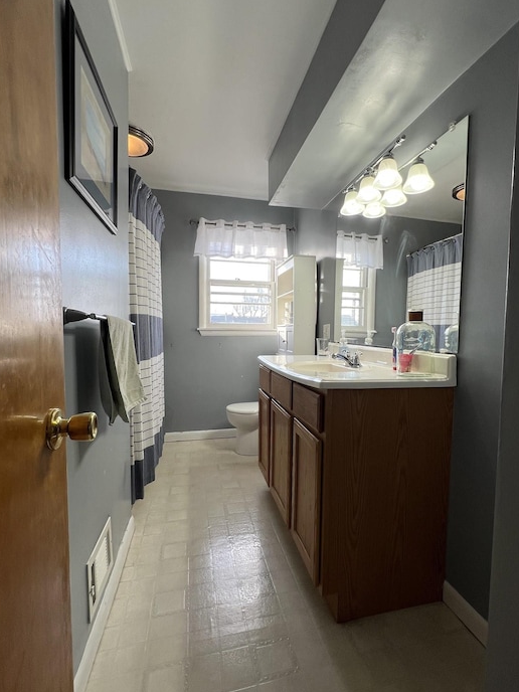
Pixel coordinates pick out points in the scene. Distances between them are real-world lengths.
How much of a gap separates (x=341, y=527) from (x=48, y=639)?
98 centimetres

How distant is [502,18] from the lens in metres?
1.05

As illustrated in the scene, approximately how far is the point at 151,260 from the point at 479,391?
227 cm

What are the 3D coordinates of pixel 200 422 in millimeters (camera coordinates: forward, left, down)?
(3493, 583, 788)

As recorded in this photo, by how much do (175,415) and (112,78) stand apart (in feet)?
8.73

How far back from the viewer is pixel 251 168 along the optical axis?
2.90m

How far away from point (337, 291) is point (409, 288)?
0.81 metres

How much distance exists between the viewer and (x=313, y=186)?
2359 mm

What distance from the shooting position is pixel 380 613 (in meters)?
1.31

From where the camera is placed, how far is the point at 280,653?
1.15 metres

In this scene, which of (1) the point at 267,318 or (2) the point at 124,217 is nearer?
(2) the point at 124,217

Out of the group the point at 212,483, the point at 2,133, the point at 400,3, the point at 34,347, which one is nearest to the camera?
the point at 2,133

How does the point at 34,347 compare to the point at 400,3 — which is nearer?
the point at 34,347

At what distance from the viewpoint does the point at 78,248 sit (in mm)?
1108

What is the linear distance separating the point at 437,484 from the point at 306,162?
1.83 metres

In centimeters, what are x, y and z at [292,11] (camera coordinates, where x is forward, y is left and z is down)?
(146, -14, -141)

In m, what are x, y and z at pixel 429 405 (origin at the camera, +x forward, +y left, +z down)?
(1.31, -0.68, 0.24)

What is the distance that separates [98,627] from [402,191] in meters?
2.26

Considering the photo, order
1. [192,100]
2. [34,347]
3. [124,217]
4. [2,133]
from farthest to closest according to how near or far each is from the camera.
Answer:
[192,100], [124,217], [34,347], [2,133]

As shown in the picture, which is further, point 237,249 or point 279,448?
point 237,249

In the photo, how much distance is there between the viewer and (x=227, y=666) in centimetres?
111

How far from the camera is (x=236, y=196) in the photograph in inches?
136

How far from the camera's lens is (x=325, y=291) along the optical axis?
2.77m
